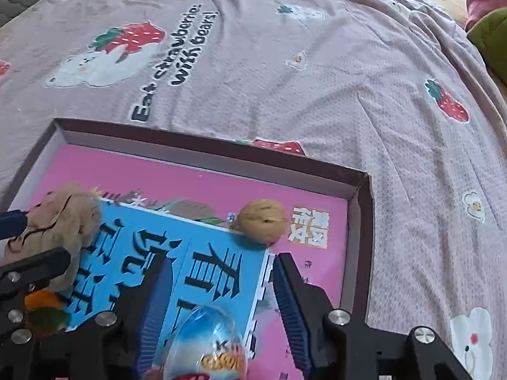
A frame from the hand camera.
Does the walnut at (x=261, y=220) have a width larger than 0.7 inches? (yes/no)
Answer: yes
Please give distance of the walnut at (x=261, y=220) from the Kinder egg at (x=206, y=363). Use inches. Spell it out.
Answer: four inches
